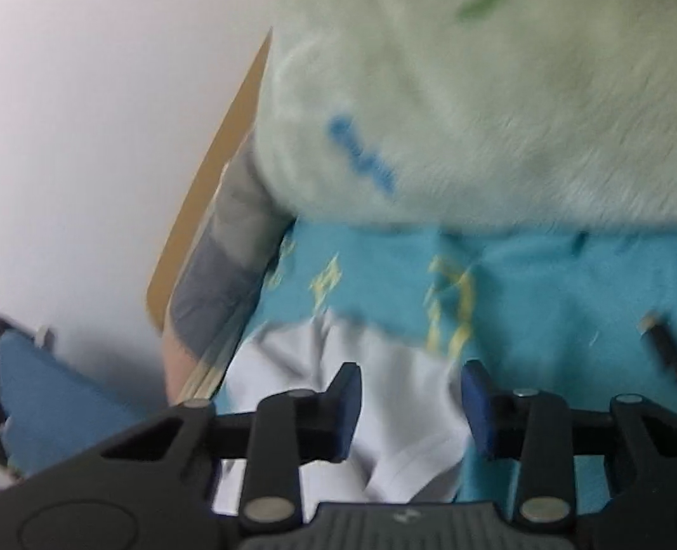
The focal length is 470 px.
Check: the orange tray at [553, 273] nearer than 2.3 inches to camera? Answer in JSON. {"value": null}
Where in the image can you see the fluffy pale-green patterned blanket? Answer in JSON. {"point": [624, 59]}
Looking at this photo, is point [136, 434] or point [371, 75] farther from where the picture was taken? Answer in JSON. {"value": "point [371, 75]"}
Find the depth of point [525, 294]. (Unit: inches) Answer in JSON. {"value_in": 7.8}
